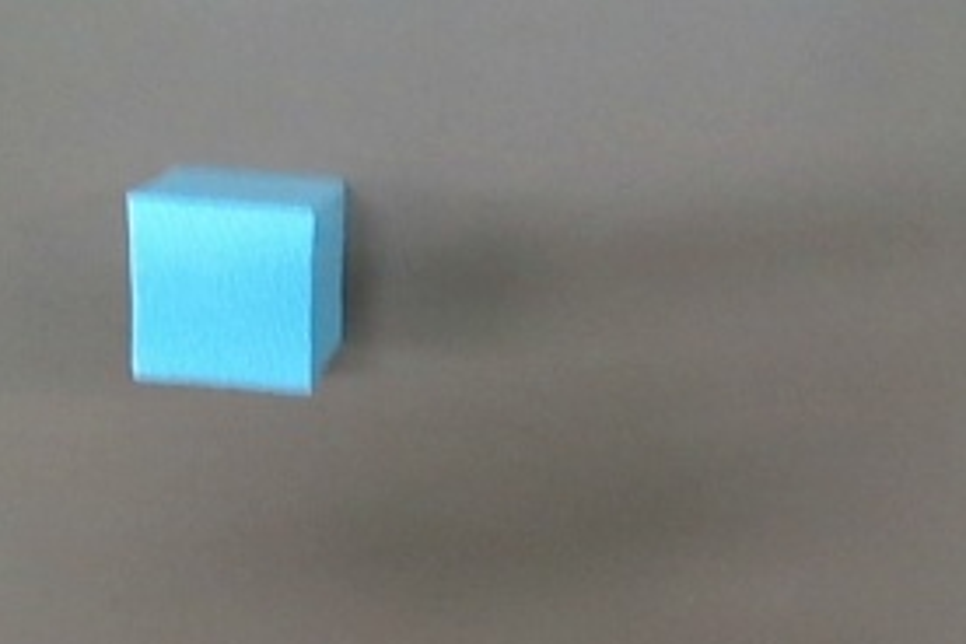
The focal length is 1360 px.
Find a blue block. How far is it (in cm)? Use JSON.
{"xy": [236, 250], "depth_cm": 42.6}
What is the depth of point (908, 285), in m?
0.480
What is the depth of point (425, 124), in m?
0.465
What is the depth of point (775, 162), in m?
0.466
